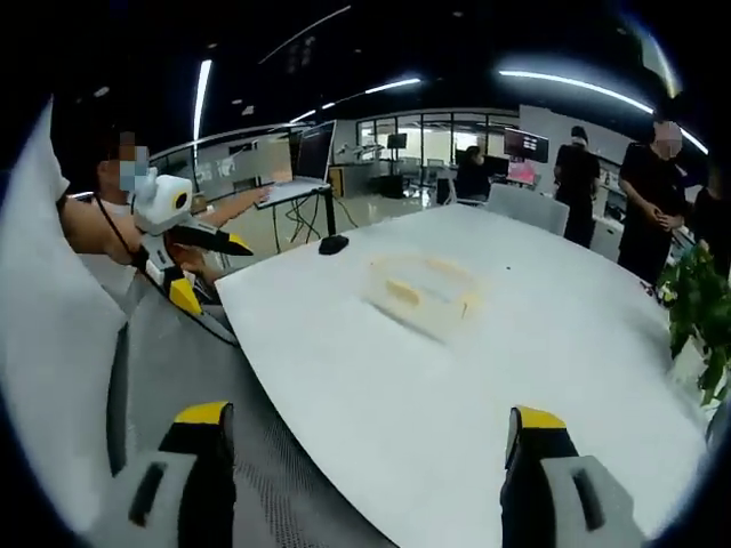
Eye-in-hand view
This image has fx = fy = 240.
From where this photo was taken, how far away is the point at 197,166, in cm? It's roughly 425.7 centimeters from the lens.
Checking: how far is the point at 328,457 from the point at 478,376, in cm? About 21.6 centimeters, straight-line.
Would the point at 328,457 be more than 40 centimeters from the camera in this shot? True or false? False
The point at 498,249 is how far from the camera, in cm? That's 63.6 centimeters.
